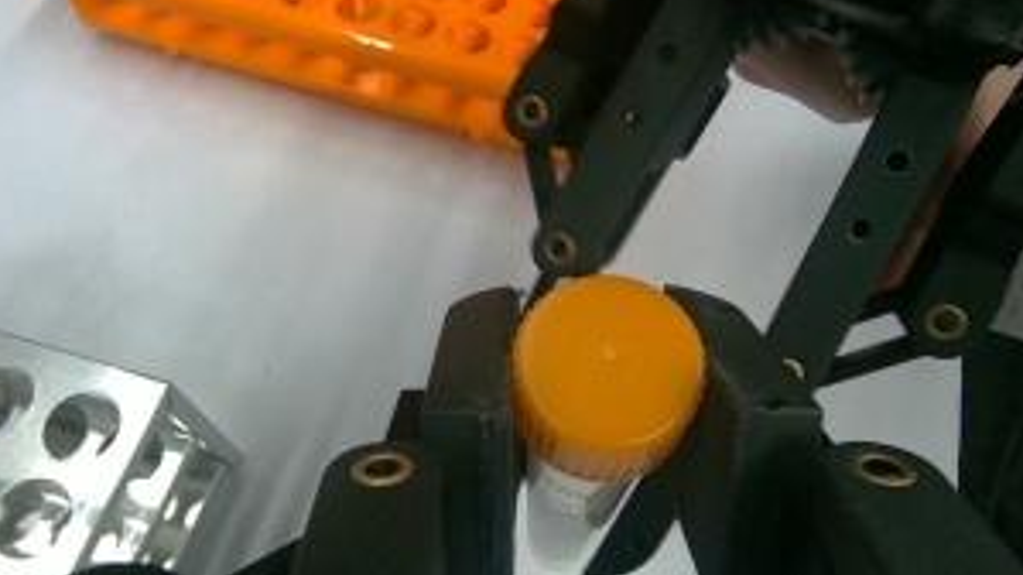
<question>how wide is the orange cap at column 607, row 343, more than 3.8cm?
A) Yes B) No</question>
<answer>B</answer>
